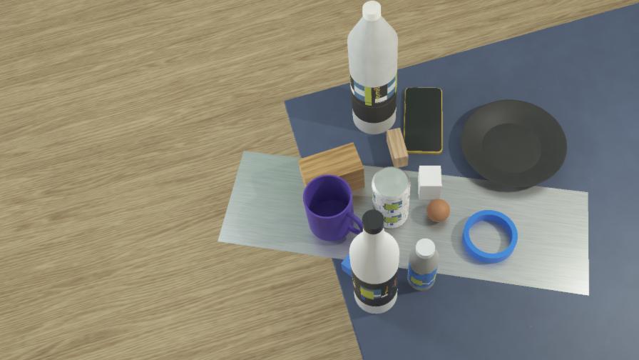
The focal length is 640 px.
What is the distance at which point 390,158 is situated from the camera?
126.8 cm

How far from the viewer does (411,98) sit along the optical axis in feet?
4.34

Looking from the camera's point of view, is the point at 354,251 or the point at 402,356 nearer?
the point at 354,251

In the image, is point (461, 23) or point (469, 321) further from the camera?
point (461, 23)

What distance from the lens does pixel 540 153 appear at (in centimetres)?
124.0

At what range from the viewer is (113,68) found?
8.005ft

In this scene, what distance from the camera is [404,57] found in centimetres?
234.2

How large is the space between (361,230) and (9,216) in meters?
1.52

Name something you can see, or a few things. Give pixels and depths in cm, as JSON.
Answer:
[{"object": "block", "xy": [397, 148], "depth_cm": 123.6}, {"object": "ball", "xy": [438, 210], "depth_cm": 116.0}, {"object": "bottle", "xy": [373, 71], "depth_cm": 112.4}]

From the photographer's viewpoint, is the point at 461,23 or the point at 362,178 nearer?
the point at 362,178

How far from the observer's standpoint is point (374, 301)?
1063 millimetres

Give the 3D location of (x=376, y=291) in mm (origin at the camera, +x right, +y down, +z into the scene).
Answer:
(91, 176, 1017)

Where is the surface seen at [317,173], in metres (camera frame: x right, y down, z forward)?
(-0.005, -0.012, 1.180)

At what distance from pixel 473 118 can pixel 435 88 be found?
4.40 inches

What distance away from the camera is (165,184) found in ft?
7.11

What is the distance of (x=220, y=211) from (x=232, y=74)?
1.852ft

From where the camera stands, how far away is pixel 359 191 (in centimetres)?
123.8

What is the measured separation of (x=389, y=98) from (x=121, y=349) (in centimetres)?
119.3
